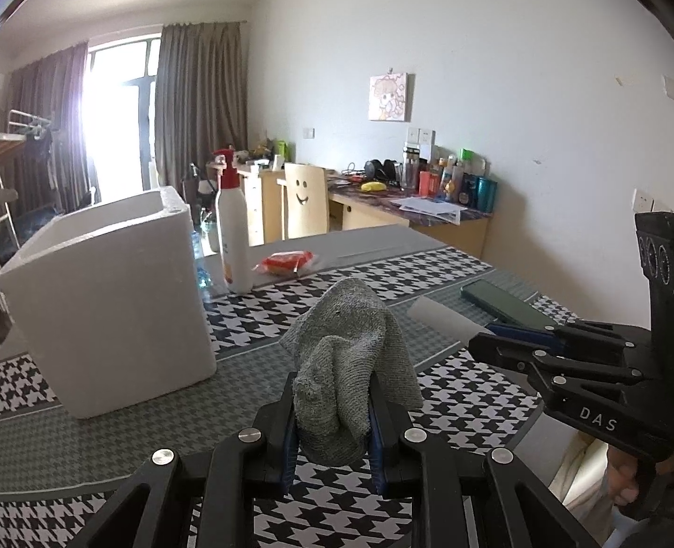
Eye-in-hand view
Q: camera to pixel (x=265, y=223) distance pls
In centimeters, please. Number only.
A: 188
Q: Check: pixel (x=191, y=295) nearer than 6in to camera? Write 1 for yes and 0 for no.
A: 0
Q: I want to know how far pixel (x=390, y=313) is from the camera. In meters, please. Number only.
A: 0.14
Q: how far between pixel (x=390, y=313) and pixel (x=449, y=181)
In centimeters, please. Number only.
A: 118
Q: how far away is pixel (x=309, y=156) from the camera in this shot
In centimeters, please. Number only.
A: 226
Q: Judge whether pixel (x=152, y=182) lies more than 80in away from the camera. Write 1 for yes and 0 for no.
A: 1
